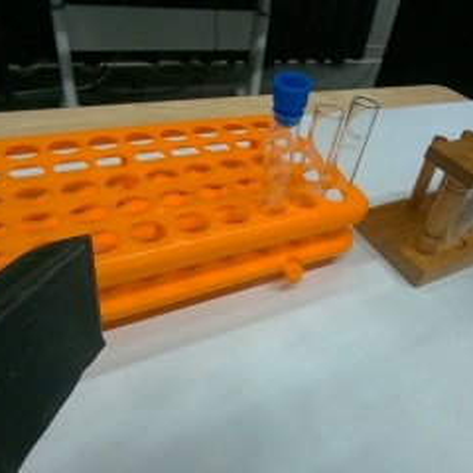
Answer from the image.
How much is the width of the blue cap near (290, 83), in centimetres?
1.4 centimetres.
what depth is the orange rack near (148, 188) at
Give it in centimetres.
23.4 centimetres.
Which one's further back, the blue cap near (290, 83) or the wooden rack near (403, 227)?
The wooden rack.
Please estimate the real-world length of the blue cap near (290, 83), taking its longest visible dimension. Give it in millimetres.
22 millimetres.
